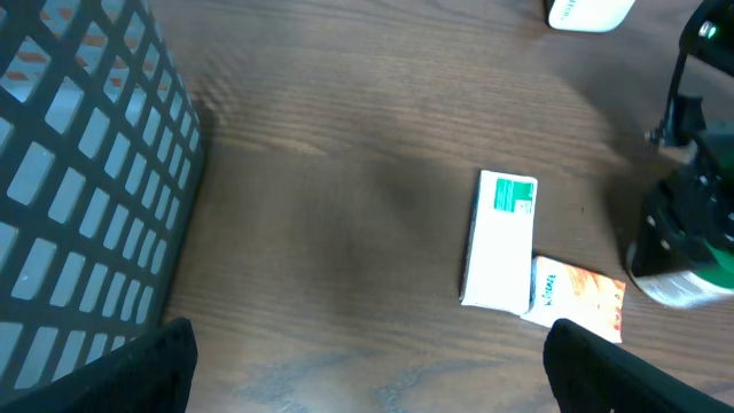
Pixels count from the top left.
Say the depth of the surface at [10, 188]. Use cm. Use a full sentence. In camera coordinates, the surface at [10, 188] has a depth of 14.8 cm.
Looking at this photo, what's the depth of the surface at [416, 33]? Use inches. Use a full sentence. The range from the camera to the surface at [416, 33] is 17.4 in.
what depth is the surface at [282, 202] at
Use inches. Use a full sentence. From the viewpoint of this photo, the surface at [282, 202] is 14.0 in away.
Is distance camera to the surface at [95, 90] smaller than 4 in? No.
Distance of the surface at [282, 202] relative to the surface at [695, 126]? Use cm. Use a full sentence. The distance separating the surface at [695, 126] and the surface at [282, 202] is roughly 34.5 cm.
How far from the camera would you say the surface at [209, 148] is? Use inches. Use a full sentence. The range from the camera to the surface at [209, 148] is 14.9 in.
